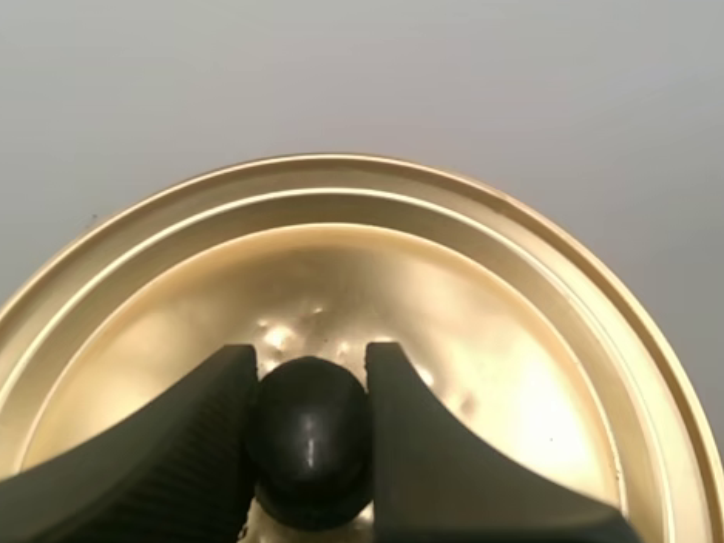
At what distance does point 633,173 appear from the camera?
36.8 centimetres

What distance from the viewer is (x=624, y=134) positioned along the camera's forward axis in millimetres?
359

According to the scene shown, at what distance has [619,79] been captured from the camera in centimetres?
34.8

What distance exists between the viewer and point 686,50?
0.345m

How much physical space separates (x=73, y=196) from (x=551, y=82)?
28.9cm

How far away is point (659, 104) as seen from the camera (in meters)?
0.354

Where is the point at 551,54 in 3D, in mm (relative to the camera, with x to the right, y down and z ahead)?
(113, -129, 346)

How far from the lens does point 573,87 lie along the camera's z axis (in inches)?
13.73

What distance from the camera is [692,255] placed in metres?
0.382

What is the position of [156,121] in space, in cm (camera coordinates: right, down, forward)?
(-12.2, -9.0, 35.5)

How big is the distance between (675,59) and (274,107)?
9.55 inches

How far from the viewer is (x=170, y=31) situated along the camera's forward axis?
1.197 feet

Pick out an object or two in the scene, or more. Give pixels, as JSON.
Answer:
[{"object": "golden lid", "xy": [343, 247]}]

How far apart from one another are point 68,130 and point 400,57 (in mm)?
203

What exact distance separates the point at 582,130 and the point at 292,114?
0.175 metres
